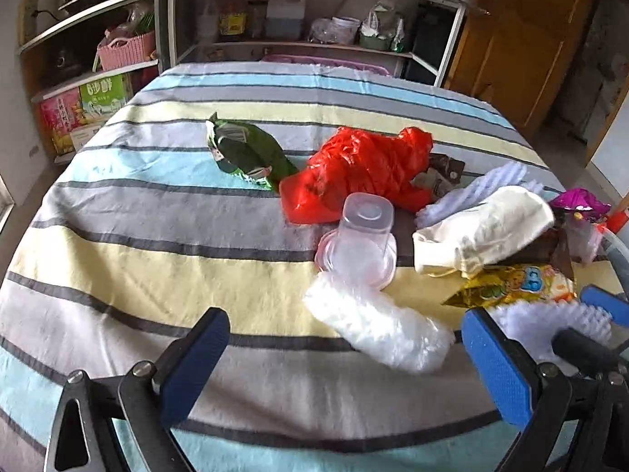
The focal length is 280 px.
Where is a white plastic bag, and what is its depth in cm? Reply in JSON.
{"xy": [398, 337], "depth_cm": 11.3}
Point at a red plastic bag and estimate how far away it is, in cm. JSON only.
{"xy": [360, 161], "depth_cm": 15.1}
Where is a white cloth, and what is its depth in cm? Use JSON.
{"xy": [478, 236], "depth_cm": 13.2}
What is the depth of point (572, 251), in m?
0.21
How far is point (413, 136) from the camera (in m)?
0.18
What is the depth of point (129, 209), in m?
0.15
